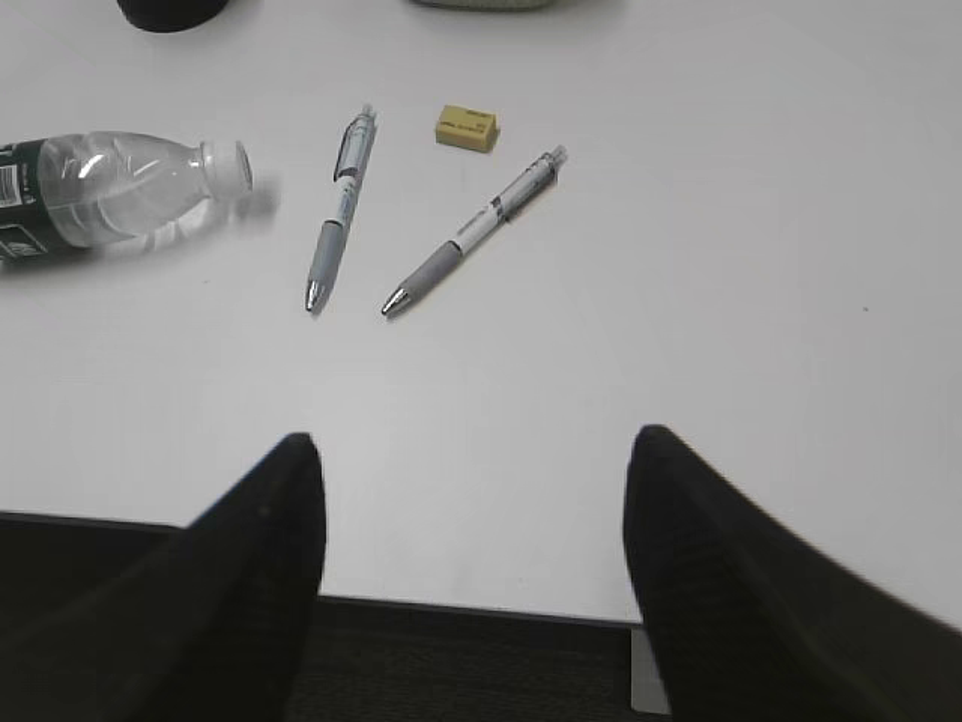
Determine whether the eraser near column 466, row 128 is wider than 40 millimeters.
No.
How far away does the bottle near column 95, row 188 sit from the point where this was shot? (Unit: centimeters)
37.5 centimeters.
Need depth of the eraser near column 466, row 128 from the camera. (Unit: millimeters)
431 millimeters.
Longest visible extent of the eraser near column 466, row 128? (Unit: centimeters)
3.5 centimeters.
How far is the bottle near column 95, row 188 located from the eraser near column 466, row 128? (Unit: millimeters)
200 millimeters.
